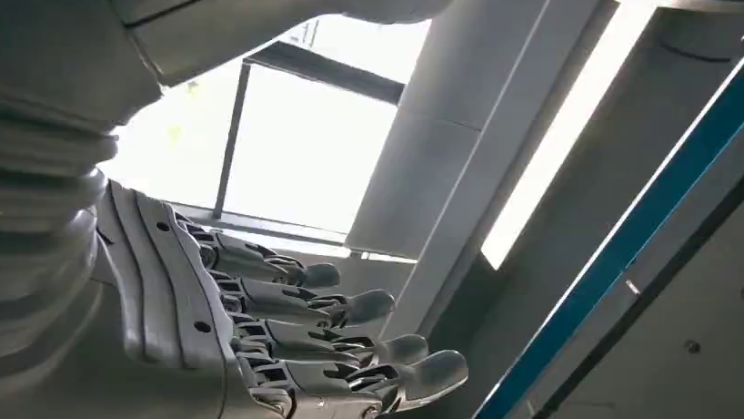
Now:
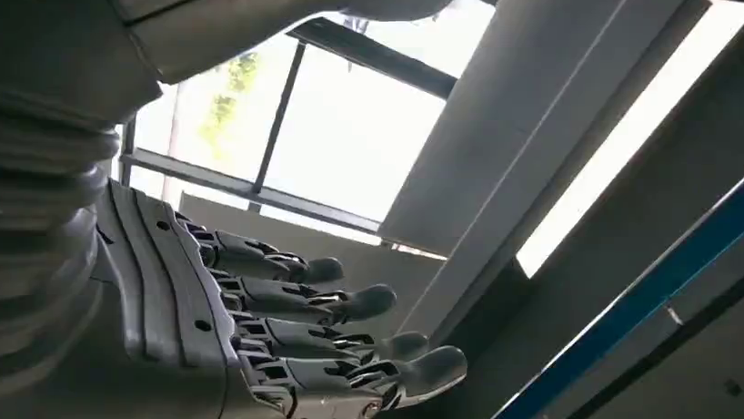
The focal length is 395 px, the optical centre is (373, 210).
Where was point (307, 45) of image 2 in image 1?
[253, 65]
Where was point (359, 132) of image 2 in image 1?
[315, 146]
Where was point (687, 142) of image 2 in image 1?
[623, 123]
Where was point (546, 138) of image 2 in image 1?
[496, 133]
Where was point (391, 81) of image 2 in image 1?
[341, 92]
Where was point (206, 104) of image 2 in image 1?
[154, 133]
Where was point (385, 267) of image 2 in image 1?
[357, 276]
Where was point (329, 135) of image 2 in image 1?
[285, 152]
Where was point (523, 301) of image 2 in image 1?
[495, 294]
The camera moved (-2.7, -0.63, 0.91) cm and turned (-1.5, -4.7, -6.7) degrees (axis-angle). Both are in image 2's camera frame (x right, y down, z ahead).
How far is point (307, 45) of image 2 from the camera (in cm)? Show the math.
In image 1: (253, 65)
Lens distortion: small
Corrected for the turn = (253, 65) rotated by (1.5, 4.7, 6.7) degrees = (304, 45)
Parallax in x = 304 - 307 = -3 px, too small to triangulate
Depth ≈ 282.7 cm
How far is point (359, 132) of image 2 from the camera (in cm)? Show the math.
In image 1: (315, 146)
Lens distortion: small
Corrected for the turn = (315, 146) rotated by (1.5, 4.7, 6.7) degrees = (356, 131)
Parallax in x = 356 - 359 = -3 px, too small to triangulate
Depth ≈ 320.6 cm
